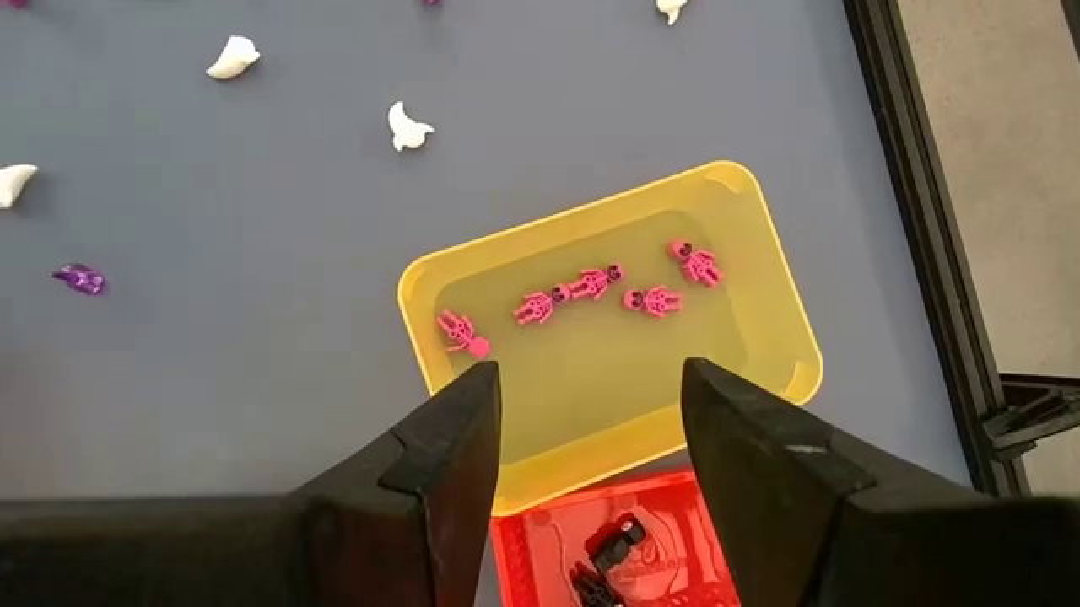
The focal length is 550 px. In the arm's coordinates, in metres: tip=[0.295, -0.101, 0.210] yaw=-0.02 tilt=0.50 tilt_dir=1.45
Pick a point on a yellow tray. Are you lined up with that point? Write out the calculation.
Yellow tray: at (591, 365)
Going straight down, the gripper lands at: (536, 383)
Gap right in the image ≈ 0.033 m
Gap up in the image ≈ 0.011 m
Image right, in the arm's axes = (cos(yaw), sin(yaw)) = (cos(-0.02), sin(-0.02)) = (1.000, -0.020)
Image up, in the arm's axes = (-sin(yaw), cos(yaw)) = (0.020, 1.000)
Move = gap right · image right + gap up · image up = 0.033 · (1.000, -0.020) + 0.011 · (0.020, 1.000) = (0.033, 0.010) m
New position = tip + move = (0.295, -0.101) + (0.033, 0.010) = (0.328, -0.091) m
Length of the move = √(0.033² + 0.010²) = 0.034 m
Lined up (within 0.02 m)? 0.034 ≥ 0.02, so no
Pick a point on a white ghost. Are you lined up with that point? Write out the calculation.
White ghost: at (410, 132)
Going straight down, the gripper lands at: (536, 383)
Gap right in the image ≈ -0.074 m
Gap up in the image ≈ 0.145 m
Image right, in the arm's axes = (cos(yaw), sin(yaw)) = (cos(-0.02), sin(-0.02)) = (1.000, -0.020)
Image up, in the arm's axes = (-sin(yaw), cos(yaw)) = (0.020, 1.000)
Move = gap right · image right + gap up · image up = -0.074 · (1.000, -0.020) + 0.145 · (0.020, 1.000) = (-0.071, 0.146) m
New position = tip + move = (0.295, -0.101) + (-0.071, 0.146) = (0.224, 0.045) m
Length of the move = √((-0.071)² + 0.146²) = 0.162 m
Lined up (within 0.02 m)? 0.162 ≥ 0.02, so no
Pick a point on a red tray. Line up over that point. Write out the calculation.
Red tray: at (672, 574)
Going straight down, the gripper lands at: (536, 383)
Gap right in the image ≈ 0.080 m
Gap up in the image ≈ -0.110 m
Image right, in the arm's axes = (cos(yaw), sin(yaw)) = (cos(-0.02), sin(-0.02)) = (1.000, -0.020)
Image up, in the arm's axes = (-sin(yaw), cos(yaw)) = (0.020, 1.000)
Move = gap right · image right + gap up · image up = 0.080 · (1.000, -0.020) + (-0.110) · (0.020, 1.000) = (0.078, -0.112) m
New position = tip + move = (0.295, -0.101) + (0.078, -0.112) = (0.373, -0.213) m
Length of the move = √(0.078² + (-0.112)²) = 0.136 m
Lined up before the move (within 0.02 m)? 0.136 ≥ 0.02, so no
